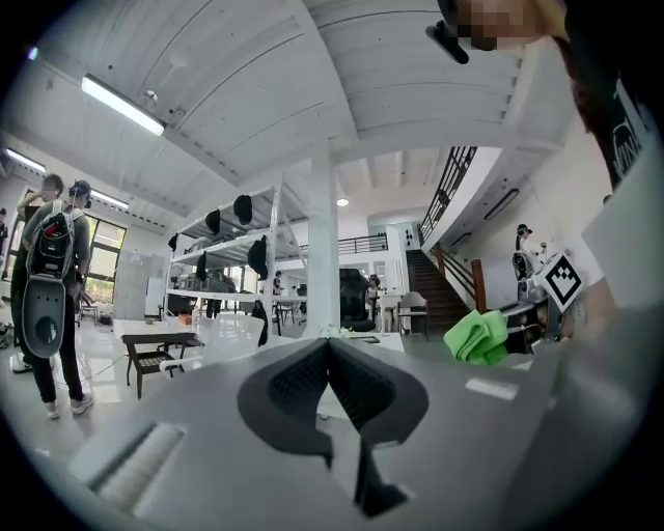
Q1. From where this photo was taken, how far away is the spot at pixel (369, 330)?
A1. About 157 centimeters

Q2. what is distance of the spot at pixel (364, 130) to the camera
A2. About 152 centimeters

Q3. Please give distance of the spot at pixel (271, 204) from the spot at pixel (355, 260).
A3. About 554 centimeters

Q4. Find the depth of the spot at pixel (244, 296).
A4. About 95 centimeters

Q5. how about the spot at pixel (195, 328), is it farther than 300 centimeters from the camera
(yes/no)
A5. No

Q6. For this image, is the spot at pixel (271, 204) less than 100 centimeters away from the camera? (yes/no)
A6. No

